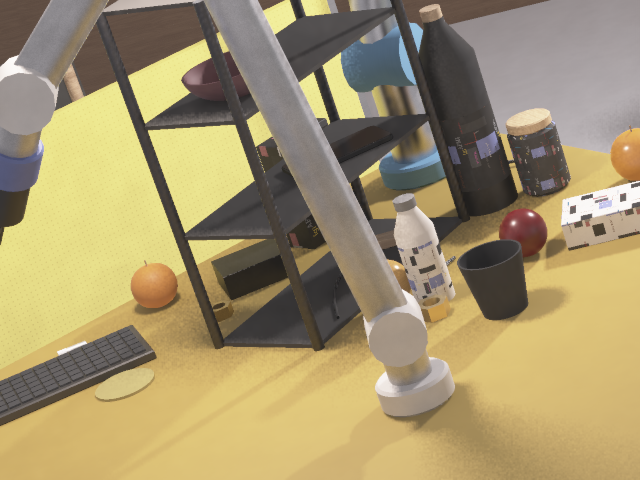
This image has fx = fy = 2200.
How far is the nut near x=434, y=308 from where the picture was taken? around 291 cm
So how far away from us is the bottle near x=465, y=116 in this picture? around 315 cm
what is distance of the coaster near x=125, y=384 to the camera around 303 cm
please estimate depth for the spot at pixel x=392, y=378 around 268 cm
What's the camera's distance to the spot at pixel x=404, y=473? around 254 cm
